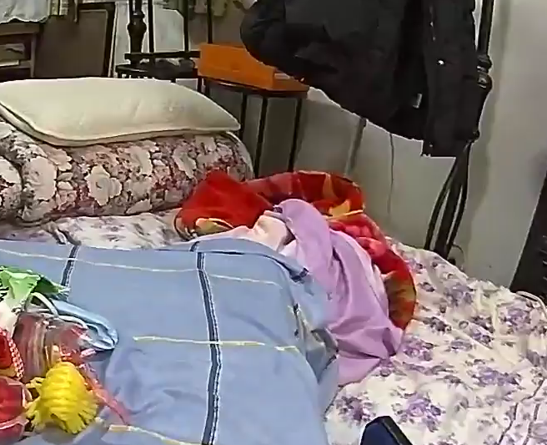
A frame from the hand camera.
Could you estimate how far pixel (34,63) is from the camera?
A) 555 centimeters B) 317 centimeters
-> B
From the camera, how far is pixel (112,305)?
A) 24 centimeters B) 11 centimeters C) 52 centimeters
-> C
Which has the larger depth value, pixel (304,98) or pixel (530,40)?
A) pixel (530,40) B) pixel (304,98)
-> B
